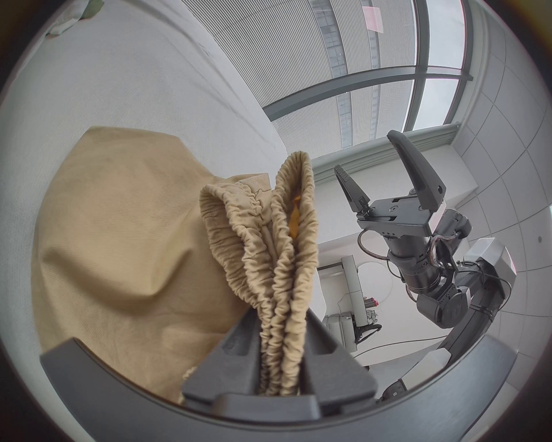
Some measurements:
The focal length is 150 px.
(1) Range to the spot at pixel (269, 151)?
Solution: 680 mm
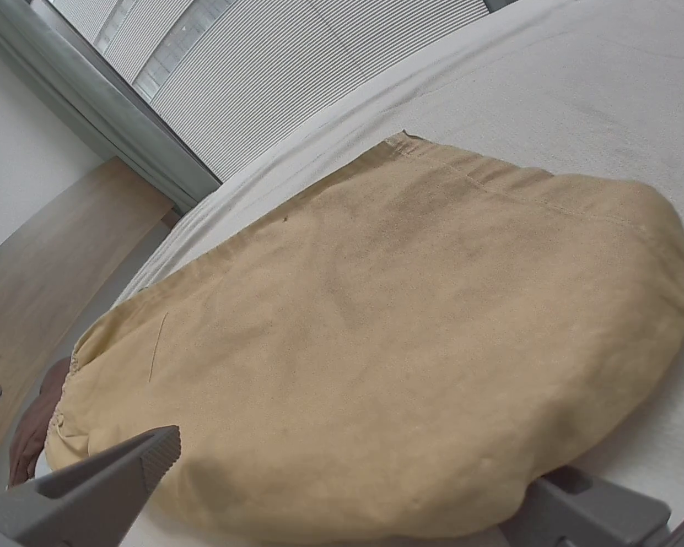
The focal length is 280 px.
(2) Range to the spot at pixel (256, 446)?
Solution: 78 mm
